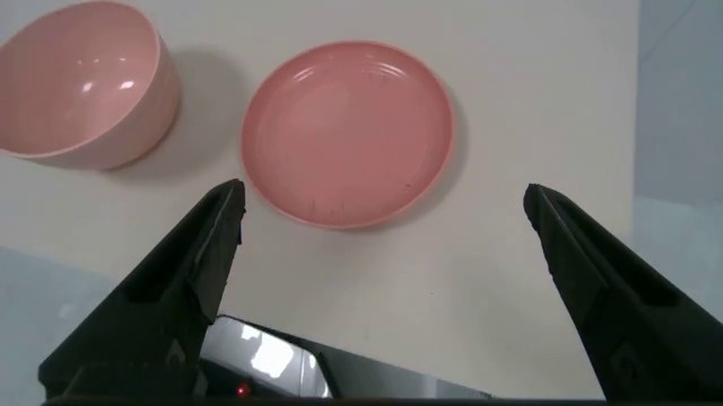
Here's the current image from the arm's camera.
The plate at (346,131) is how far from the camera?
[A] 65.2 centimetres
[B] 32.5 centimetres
[B]
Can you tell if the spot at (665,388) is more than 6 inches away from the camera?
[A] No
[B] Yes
[A]
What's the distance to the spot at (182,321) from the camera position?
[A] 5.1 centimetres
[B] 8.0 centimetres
[B]
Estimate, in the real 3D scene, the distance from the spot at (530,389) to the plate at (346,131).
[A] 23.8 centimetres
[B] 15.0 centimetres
[A]
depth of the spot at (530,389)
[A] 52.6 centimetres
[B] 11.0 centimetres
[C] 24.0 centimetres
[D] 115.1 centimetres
[C]
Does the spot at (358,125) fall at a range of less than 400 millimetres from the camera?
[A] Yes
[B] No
[A]
